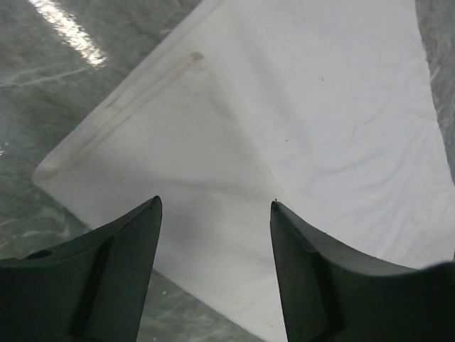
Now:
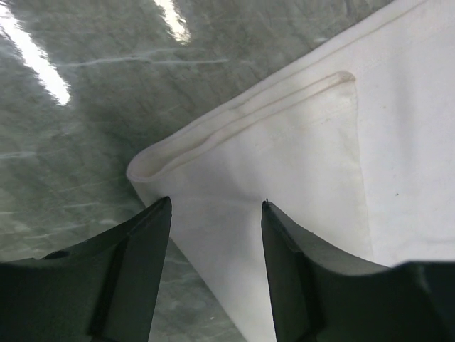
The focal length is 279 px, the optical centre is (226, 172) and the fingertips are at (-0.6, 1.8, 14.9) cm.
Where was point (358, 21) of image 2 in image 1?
[192, 8]
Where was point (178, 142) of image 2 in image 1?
[68, 146]
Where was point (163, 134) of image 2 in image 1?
[53, 143]
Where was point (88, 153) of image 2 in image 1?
out of view
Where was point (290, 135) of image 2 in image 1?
[168, 115]
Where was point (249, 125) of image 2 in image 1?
[128, 116]
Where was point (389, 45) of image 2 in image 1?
[226, 22]
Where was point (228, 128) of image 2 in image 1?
[110, 123]
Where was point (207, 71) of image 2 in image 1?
[74, 80]
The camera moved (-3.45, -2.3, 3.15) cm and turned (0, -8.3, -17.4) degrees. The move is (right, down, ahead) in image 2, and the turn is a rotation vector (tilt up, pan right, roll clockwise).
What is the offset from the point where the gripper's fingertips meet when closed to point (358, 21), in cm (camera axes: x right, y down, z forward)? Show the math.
In image 1: (192, 8)
Lens distortion: small
Corrected for the turn = (192, 8) rotated by (0, 8.3, 17.4) degrees = (283, 10)
Shift in x = 283 - 358 = -75 px
Pixels from centre = 283 - 226 = 57 px
Depth = (focal length × move right - pixels from centre × move ahead) / shift = (279 × (-3.45) - 57 × 3.15) / (-75) = (-962.55 - 179.55) / (-75) = -1142.1 / (-75) = 15.2 cm
Right of the camera ≈ 7.3 cm
Down from the camera ≈ -8.4 cm
Offset = (right, down, depth) - fingertips = (7.3, -8.4, 15.2) - (-0.6, 1.8, 14.9) = (7.9, -10.2, 0.3) cm
Would the fingertips close on that exact spot? no
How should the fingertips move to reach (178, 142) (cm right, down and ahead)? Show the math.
In image 1: (68, 146)
Lens distortion: small
Corrected for the turn = (68, 146) rotated by (0, 8.3, 17.4) degrees = (131, 110)
Shift in x = 131 - 178 = -47 px
Pixels from centre = 131 - 226 = -95 px
Depth = (focal length × move right - pixels from centre × move ahead) / shift = (279 × (-3.45) - (-95) × 3.15) / (-47) = (-962.55 - (-299.25)) / (-47) = -663.3 / (-47) = 14.1 cm
Right of the camera = (x - centre x) × depth / focal length = (178 - 226) × 14.1 / 279 = -2.4 cm
Down from the camera = (y - centre y) × depth / focal length = (142 - 172) × 14.1 / 279 = -1.5 cm
Offset = (right, down, depth) - fingertips = (-2.4, -1.5, 14.1) - (-0.6, 1.8, 14.9) = (-1.8, -3.3, -0.8) cm
Would the fingertips close on that exact spot? no
